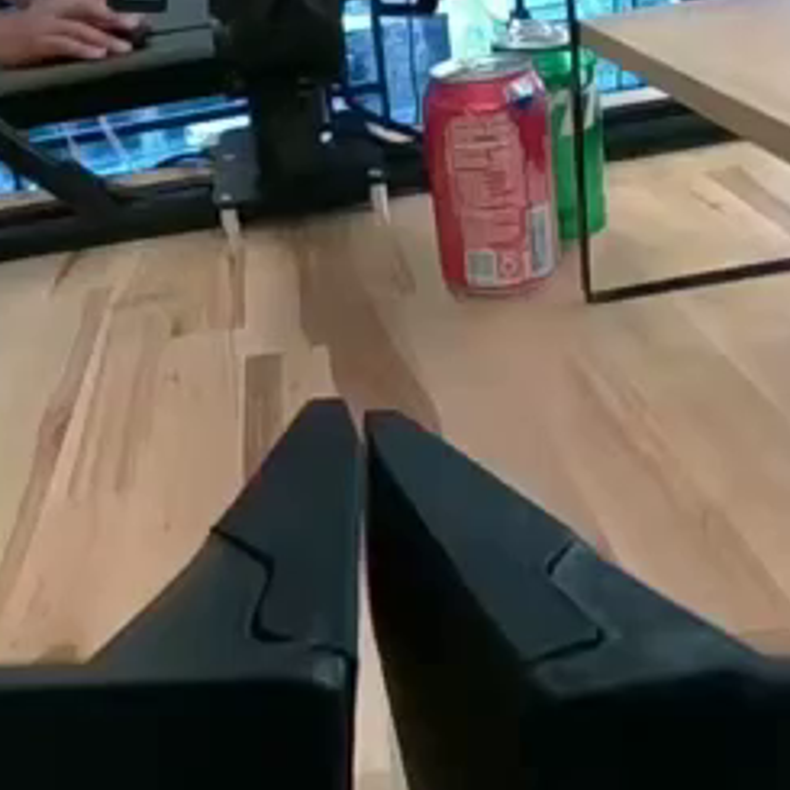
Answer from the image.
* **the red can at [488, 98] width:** 62 millimeters
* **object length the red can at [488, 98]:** 124 millimeters
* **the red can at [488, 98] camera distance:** 530 millimeters
